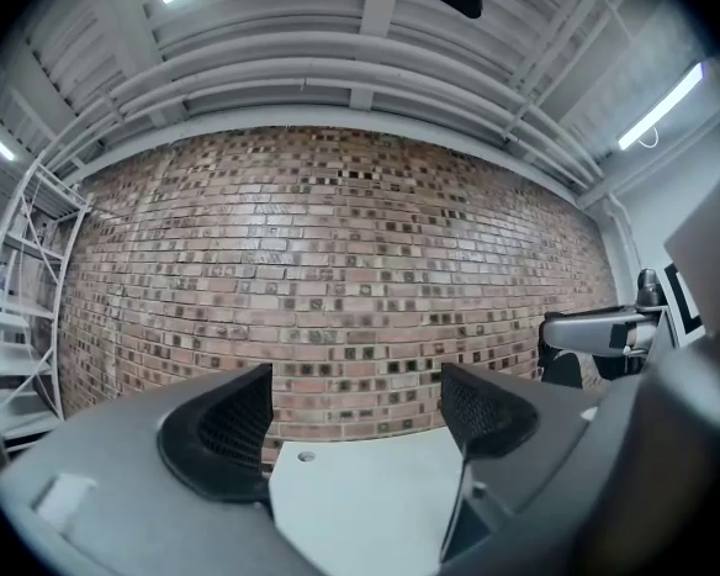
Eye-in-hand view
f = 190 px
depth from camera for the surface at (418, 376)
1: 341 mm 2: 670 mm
2: 670 mm

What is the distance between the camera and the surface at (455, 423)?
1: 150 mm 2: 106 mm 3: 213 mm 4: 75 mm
4: 75 mm

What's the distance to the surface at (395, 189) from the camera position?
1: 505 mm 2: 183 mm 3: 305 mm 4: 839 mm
4: 839 mm

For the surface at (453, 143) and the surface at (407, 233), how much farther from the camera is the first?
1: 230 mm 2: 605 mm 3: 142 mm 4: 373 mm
1: 230 mm

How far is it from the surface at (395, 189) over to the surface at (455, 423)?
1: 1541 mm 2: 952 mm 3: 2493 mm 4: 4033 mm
2: 952 mm

